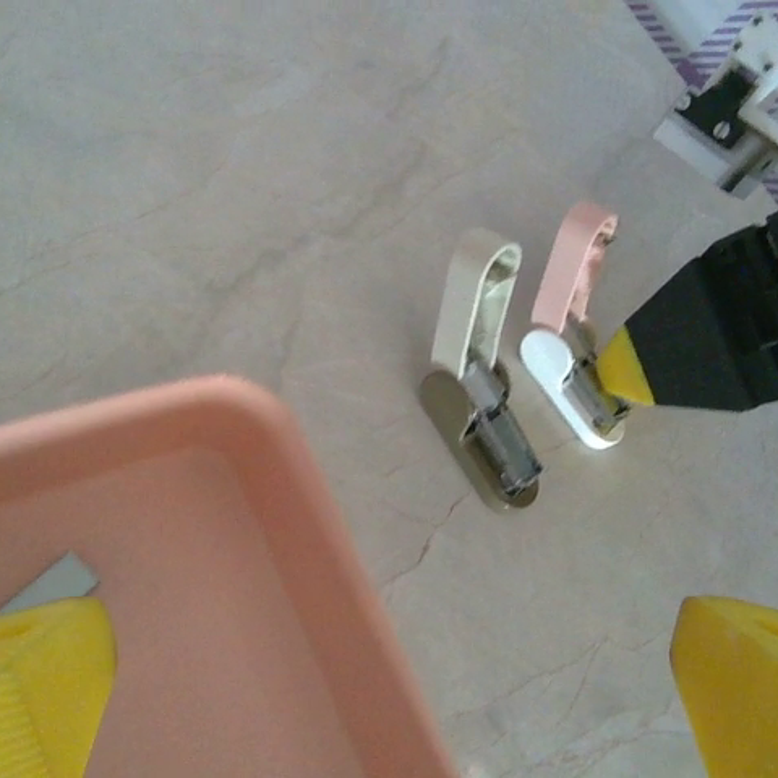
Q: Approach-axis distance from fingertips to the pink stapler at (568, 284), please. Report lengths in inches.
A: 7.5
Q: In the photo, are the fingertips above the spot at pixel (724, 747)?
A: yes
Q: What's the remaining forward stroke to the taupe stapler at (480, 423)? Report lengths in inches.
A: 5.9
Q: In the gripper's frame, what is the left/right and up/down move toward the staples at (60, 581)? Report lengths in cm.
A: left: 9.0 and down: 5.1
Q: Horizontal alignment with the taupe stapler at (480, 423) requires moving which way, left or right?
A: right
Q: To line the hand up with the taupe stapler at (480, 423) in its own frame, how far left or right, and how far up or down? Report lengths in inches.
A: right: 1.4 and down: 1.9
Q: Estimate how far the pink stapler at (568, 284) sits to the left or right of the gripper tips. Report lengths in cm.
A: right: 7.5
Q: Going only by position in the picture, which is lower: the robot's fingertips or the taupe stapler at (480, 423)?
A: the robot's fingertips
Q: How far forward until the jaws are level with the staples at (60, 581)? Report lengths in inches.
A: 2.6
